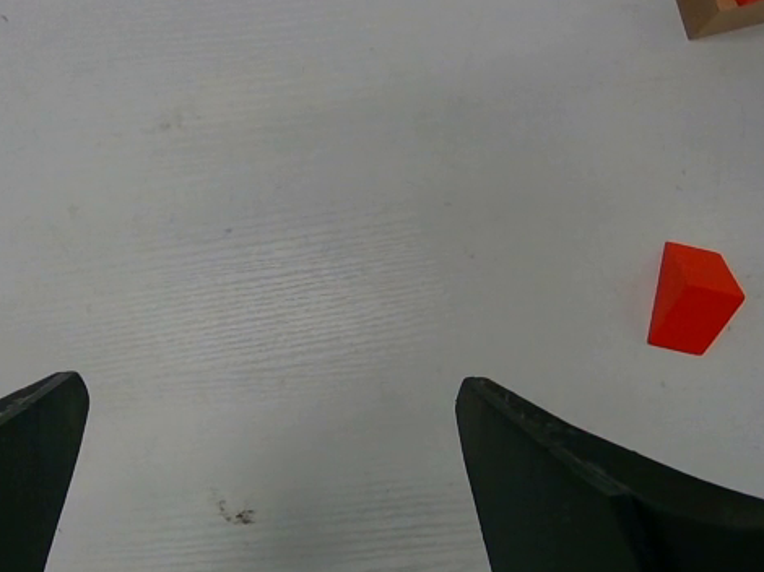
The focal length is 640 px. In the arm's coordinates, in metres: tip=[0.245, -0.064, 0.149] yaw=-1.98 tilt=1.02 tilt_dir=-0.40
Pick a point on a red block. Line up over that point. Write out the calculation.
Red block: pixel (699, 294)
Going straight down, the gripper lands at: (291, 397)
Error right in the picture ≈ 0.171 m
Error up in the picture ≈ 0.041 m
Picture right, in the arm's axes = (cos(yaw), sin(yaw)) = (cos(-1.98), sin(-1.98)) = (-0.398, -0.917)
Picture up, in the arm's axes = (-sin(yaw), cos(yaw)) = (0.917, -0.398)
Move = error right · picture right + error up · picture up = 0.171 · (-0.398, -0.917) + 0.041 · (0.917, -0.398) = (-0.030, -0.173) m
New position = tip + move = (0.245, -0.064) + (-0.030, -0.173) = (0.215, -0.237) m
Length of the move = √((-0.030)² + (-0.173)²) = 0.176 m
Lined up already (within 0.02 m)? 0.176 ≥ 0.02, so no
